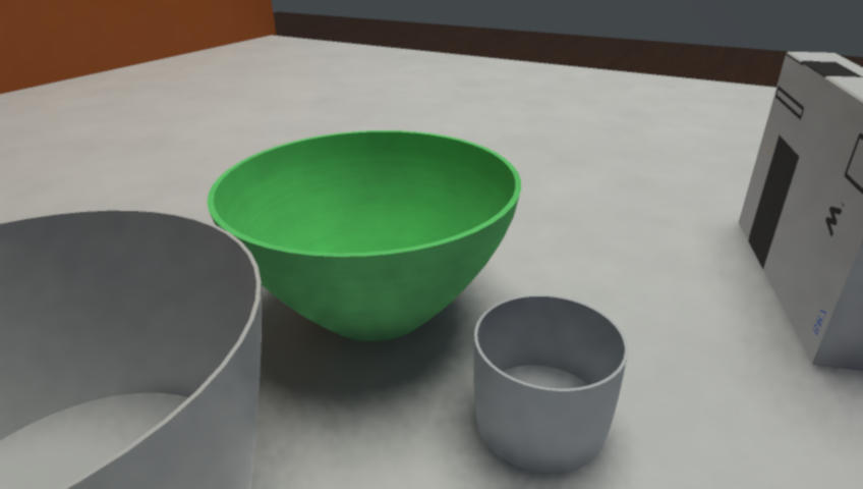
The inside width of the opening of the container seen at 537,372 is 0.051 meters.
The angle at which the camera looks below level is 29 degrees.
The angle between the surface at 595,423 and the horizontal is 88 degrees.
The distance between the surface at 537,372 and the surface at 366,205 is 0.136 meters.
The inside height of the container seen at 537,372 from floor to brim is 0.035 meters.
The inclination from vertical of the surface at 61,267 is 10 degrees.
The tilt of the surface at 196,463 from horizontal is 80 degrees.
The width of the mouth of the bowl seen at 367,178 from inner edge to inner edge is 0.131 meters.
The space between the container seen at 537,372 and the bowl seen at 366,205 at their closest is 0.017 meters.
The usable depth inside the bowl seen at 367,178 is 0.069 meters.
